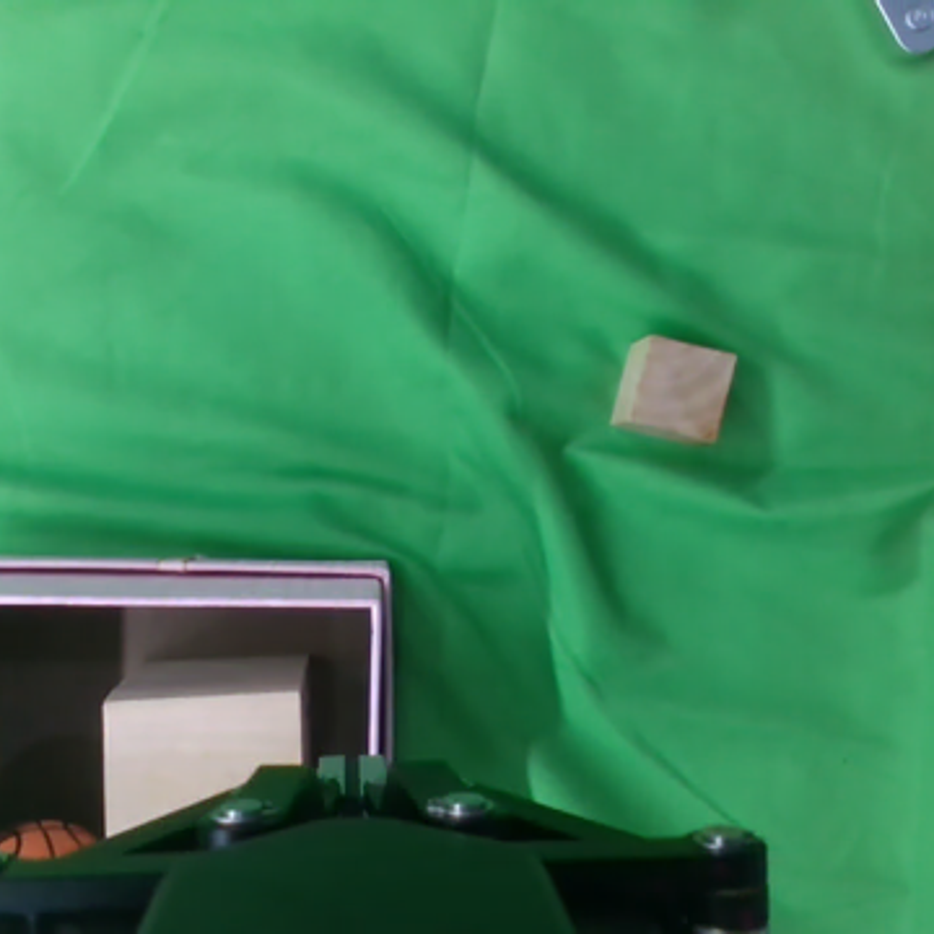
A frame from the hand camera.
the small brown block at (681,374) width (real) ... 4 cm
